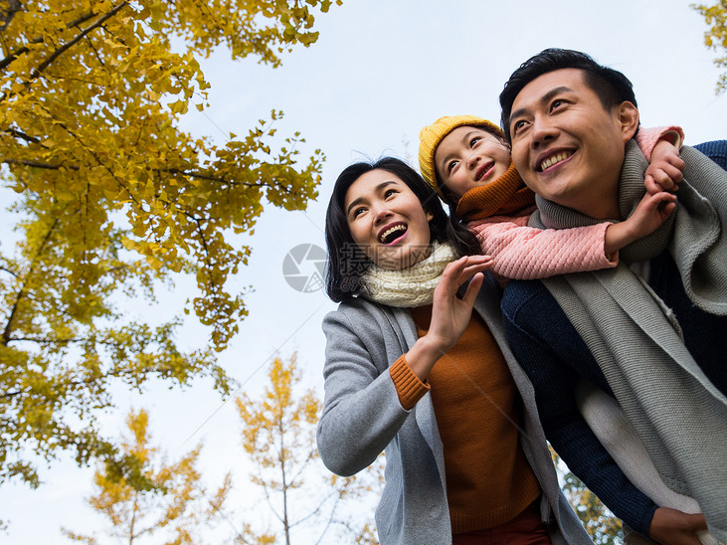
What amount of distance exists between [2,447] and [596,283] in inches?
187

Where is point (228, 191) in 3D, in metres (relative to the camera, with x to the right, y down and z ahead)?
(-0.74, -0.45, 2.65)

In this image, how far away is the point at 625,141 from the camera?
139 centimetres

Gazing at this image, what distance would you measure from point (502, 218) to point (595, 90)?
0.50m

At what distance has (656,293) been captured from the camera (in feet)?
4.39

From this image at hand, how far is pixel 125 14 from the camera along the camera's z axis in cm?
258

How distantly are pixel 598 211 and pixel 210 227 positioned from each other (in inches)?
80.9

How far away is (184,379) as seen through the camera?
452cm

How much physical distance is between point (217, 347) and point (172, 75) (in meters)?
1.52

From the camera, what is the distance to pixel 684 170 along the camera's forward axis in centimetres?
126

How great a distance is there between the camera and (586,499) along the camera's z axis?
835cm

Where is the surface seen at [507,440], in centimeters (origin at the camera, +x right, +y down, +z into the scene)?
(47, 54, 158)

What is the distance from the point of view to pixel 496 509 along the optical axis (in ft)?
5.00

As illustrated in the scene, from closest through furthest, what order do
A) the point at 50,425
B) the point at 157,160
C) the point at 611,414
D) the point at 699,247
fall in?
1. the point at 699,247
2. the point at 611,414
3. the point at 157,160
4. the point at 50,425

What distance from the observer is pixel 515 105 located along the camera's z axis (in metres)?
1.49

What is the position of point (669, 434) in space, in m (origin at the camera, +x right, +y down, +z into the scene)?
(0.71, 0.37, 1.14)

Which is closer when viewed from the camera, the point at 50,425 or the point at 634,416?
the point at 634,416

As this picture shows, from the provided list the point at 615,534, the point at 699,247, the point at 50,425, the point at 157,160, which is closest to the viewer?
the point at 699,247

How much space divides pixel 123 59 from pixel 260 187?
0.88m

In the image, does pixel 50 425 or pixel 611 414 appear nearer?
pixel 611 414

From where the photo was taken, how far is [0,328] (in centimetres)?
521

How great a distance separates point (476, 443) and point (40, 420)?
4.15 meters
